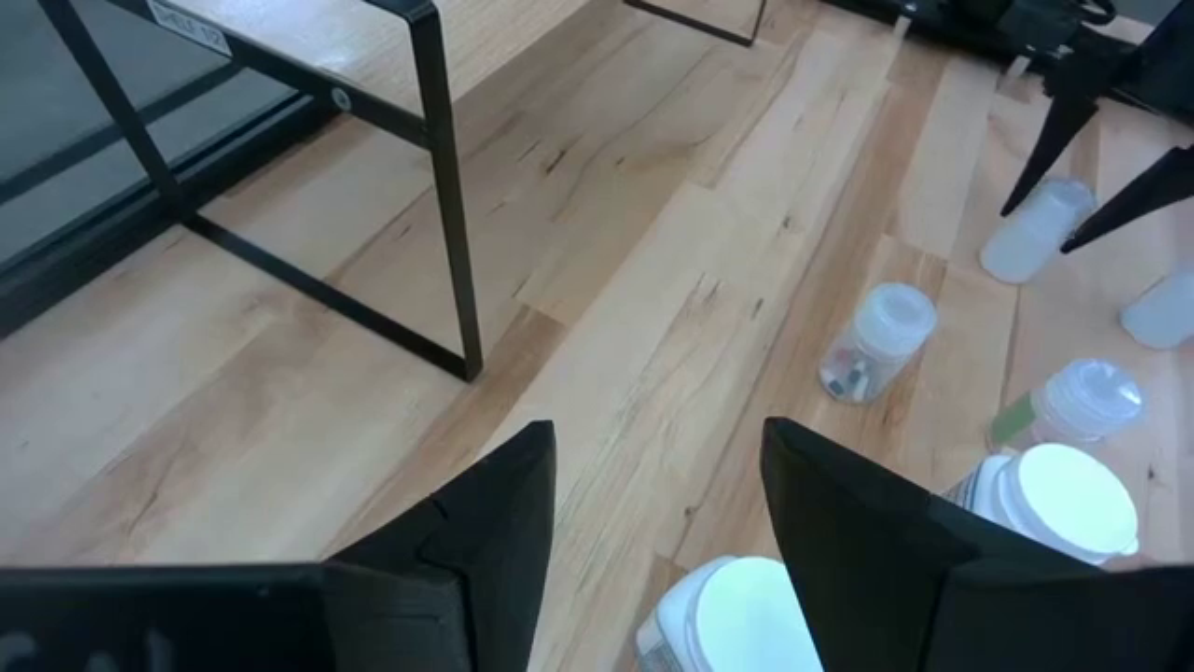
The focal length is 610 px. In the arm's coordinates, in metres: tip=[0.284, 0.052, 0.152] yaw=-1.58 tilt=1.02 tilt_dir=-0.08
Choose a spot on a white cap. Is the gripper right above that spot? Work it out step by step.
White cap: at (898, 314)
Spot straight below the gripper: (577, 645)
Error right in the image ≈ 0.138 m
Error up in the image ≈ 0.129 m
Image right, in the arm's axes = (cos(yaw), sin(yaw)) = (cos(-1.58), sin(-1.58)) = (-0.009, -1.000)
Image up, in the arm's axes = (-sin(yaw), cos(yaw)) = (1.000, -0.009)
Move = error right × image right + error up × image up = 0.138 × (-0.009, -1.000) + 0.129 × (1.000, -0.009) = (0.128, -0.139) m
Target = tip + move = (0.284, 0.052) + (0.128, -0.139) = (0.412, -0.087) m
Distance to move = √(0.128² + (-0.139)²) = 0.189 m
Lined up (within 0.02 m)? 0.189 ≥ 0.02, so no
